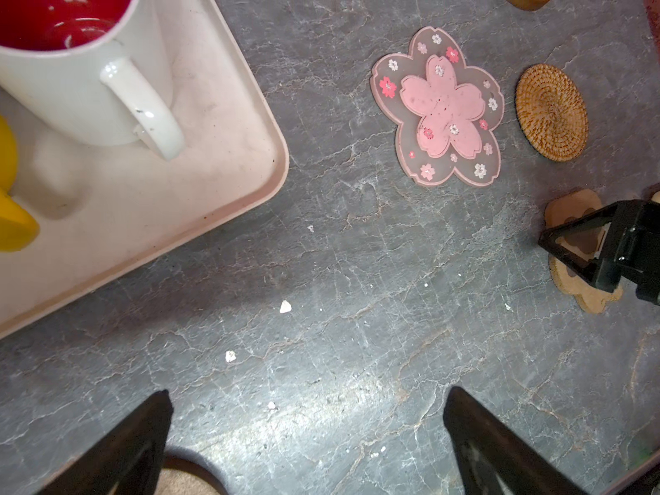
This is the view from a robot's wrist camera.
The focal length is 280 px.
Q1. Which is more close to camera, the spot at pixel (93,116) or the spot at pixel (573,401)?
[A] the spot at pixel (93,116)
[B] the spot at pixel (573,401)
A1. A

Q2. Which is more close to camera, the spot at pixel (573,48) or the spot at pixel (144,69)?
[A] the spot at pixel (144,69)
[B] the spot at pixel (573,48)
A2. A

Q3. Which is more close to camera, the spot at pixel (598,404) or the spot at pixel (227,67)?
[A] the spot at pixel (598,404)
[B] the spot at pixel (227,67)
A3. B

